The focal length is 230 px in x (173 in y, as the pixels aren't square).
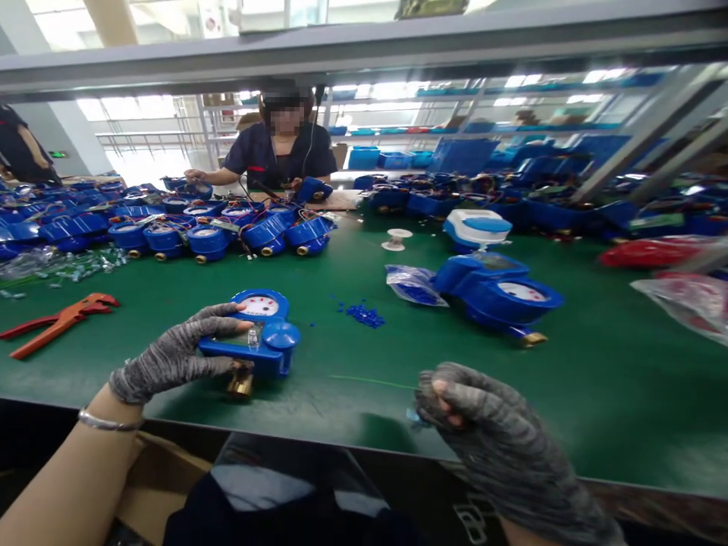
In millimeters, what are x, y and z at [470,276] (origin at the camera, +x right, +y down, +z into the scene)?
(155, 8, 478)

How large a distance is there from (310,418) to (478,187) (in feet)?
3.711

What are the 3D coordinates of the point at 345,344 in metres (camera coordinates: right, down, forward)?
(-0.037, 0.184, 0.484)

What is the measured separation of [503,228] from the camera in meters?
0.705

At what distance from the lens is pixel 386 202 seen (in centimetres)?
95.0

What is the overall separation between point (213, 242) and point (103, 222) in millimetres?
392

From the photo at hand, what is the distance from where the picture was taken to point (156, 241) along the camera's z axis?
1.406ft

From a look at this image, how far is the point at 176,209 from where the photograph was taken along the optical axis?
592 millimetres

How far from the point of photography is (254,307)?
308mm

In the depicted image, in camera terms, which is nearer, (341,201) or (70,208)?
(70,208)

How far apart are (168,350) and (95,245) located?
0.655 meters

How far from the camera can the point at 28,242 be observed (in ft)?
1.146

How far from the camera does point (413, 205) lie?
3.078ft

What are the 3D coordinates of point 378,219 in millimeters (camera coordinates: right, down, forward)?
(42, -259, 961)

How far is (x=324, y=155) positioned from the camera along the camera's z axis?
4.157 feet

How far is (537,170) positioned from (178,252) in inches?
47.54

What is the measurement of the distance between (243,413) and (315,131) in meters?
1.461

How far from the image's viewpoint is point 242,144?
3.236 ft

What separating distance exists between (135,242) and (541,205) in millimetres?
1160
